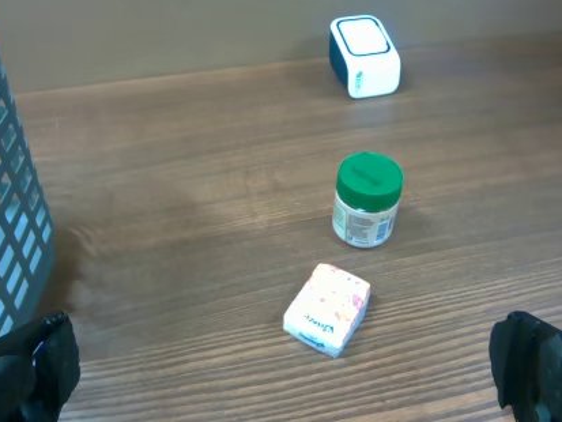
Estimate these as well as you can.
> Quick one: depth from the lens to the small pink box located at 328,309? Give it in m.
roughly 0.398 m
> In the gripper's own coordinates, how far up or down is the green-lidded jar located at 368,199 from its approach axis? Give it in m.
down by 0.136 m
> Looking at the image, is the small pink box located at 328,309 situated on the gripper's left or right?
right
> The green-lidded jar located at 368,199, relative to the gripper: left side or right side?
right
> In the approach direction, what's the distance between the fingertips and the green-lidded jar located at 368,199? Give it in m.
roughly 0.308 m
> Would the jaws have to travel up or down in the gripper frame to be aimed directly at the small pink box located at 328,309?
down
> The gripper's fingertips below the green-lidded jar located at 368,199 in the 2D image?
yes
